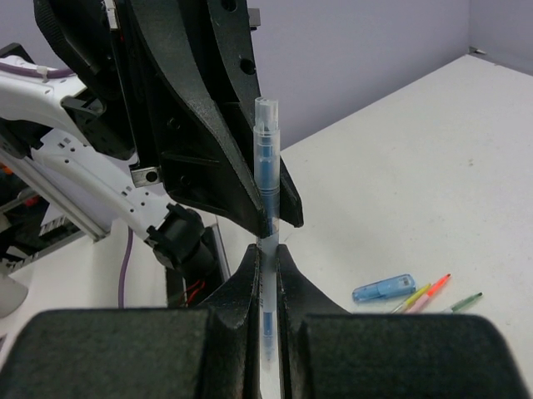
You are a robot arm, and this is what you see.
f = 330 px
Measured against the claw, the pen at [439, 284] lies right.
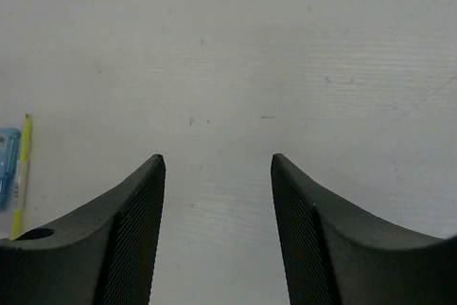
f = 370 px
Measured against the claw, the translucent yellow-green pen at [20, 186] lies left.
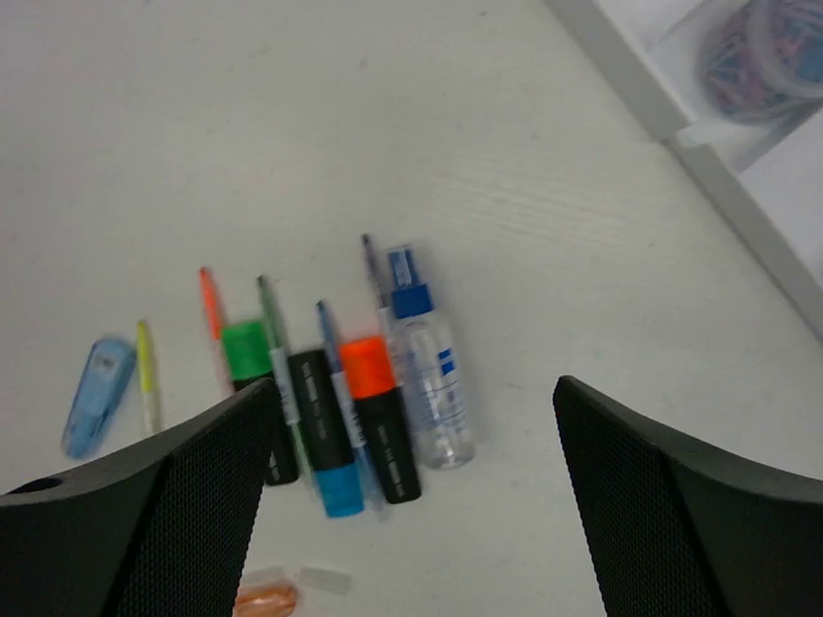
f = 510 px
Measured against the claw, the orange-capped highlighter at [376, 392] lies left.
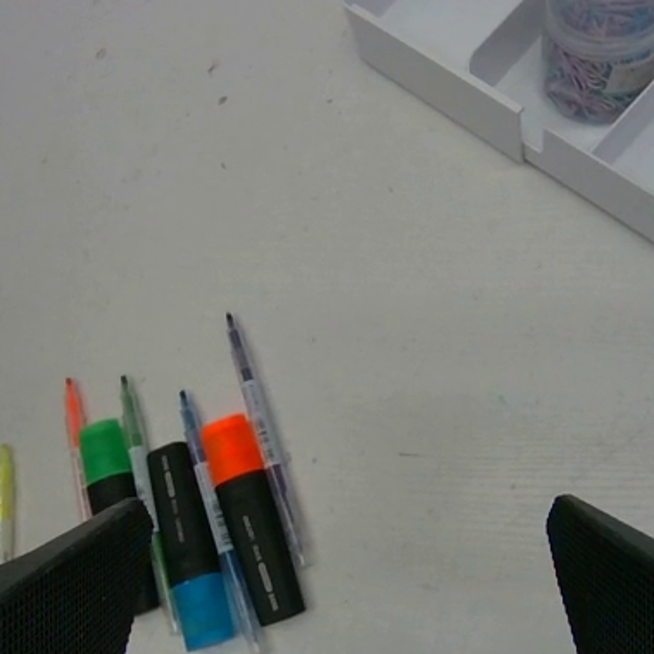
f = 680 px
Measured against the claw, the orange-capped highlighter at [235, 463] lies left.
